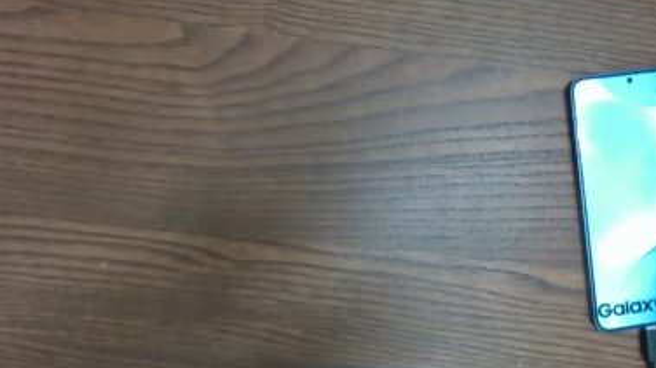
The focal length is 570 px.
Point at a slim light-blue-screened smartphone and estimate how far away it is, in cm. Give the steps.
Position in the image: (630, 107)
Edges: (627, 74), (653, 324)
Size in pixels = √((653 − 627)² + (324 − 74)²) = 251 px
Real size ≈ 15.5 cm
Distance = focal length × real size ÷ size in pixels = 570 × 15.5 ÷ 251 = 35.2 cm
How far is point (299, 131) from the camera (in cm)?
33.9
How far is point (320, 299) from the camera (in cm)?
34.7
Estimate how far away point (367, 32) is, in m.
0.338
